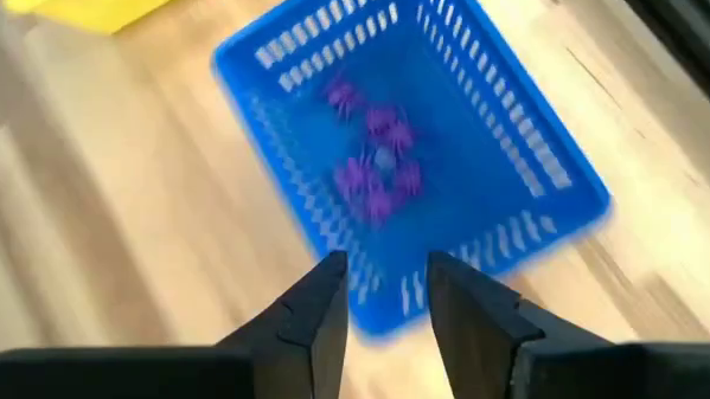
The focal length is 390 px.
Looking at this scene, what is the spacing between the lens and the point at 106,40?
25.7 cm

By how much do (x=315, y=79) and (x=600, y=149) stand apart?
6.20 inches

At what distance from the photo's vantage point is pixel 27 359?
3.5 cm

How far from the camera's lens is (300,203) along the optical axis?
16.4 centimetres

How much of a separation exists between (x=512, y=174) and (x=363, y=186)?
79 millimetres

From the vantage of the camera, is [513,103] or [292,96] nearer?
[513,103]

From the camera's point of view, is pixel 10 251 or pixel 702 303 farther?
pixel 10 251

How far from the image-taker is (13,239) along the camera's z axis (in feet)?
0.84

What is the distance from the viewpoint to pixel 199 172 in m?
0.24

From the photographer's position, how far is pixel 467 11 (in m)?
0.16

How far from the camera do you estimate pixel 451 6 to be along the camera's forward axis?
0.561 ft

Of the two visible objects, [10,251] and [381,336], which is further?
[10,251]

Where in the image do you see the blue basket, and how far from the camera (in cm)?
(526, 165), 18.5 cm

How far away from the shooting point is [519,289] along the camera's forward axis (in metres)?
0.20

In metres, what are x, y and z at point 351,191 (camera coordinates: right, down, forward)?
(-0.002, -0.005, 0.217)

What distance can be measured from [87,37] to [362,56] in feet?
0.63

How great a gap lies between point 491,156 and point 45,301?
0.960ft

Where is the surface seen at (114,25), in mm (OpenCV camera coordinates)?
(-154, -112, 245)
